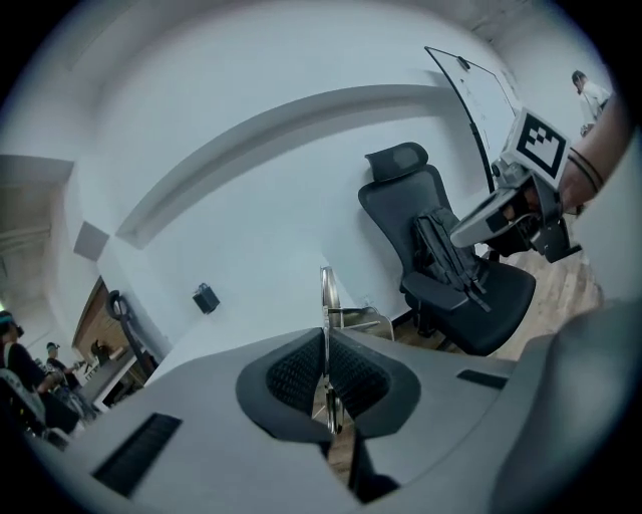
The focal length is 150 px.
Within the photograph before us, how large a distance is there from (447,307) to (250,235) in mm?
906

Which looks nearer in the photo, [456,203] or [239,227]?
[239,227]

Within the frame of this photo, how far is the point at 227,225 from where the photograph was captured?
75.9 centimetres

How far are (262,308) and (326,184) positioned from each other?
0.842 meters

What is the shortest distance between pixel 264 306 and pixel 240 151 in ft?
3.038

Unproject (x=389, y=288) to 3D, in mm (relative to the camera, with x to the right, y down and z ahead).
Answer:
(475, 233, 1004)

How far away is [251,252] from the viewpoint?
0.813 m

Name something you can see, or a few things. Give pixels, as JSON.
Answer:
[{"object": "strip", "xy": [326, 296]}]

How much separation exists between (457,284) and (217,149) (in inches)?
53.06

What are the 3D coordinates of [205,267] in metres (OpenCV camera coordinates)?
(-0.713, 0.073, 0.791)

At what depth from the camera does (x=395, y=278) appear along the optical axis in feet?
3.259

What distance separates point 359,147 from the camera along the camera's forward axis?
0.766 meters

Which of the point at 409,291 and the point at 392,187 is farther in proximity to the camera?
the point at 392,187

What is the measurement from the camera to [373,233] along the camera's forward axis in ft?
2.936

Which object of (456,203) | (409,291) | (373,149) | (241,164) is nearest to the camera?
(409,291)

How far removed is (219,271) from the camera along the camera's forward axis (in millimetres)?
809

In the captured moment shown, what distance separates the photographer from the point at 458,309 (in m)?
0.315

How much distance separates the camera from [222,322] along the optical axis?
0.884 m
